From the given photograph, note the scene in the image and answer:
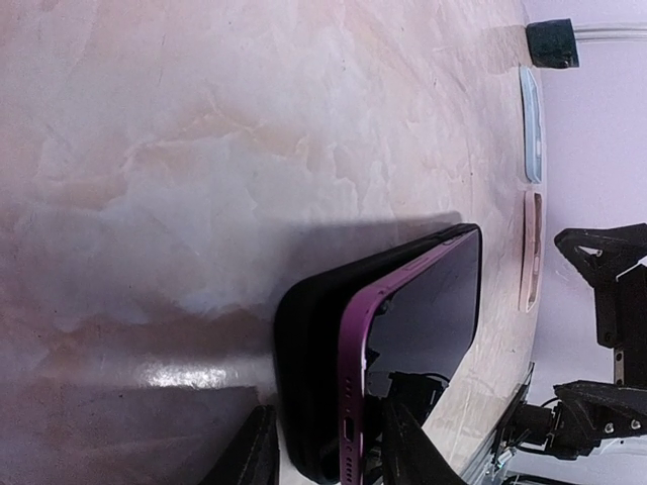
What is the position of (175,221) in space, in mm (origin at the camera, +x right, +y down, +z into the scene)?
(-33, -5, 73)

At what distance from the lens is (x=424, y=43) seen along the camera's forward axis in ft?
0.524

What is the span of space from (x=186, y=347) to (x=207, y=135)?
0.162ft

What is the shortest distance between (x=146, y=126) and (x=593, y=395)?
0.228 meters

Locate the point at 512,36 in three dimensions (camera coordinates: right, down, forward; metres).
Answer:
(0.238, -0.262, 0.357)

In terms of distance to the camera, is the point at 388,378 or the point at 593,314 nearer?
the point at 388,378

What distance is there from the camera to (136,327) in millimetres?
68

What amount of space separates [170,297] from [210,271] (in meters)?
0.012

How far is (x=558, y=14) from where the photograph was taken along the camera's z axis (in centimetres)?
53.4

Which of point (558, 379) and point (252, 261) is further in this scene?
point (558, 379)

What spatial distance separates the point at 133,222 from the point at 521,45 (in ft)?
1.789

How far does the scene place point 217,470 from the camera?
2.41 inches

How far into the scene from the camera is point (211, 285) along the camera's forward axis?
0.082 meters

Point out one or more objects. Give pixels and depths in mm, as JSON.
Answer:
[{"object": "purple phone", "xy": [424, 302], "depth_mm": 117}, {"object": "black phone case", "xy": [303, 374], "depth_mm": 89}]

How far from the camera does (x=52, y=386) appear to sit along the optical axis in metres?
0.052

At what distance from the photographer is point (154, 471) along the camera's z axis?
69 mm

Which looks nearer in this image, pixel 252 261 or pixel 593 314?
pixel 252 261

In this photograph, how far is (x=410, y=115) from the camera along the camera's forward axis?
0.149 metres
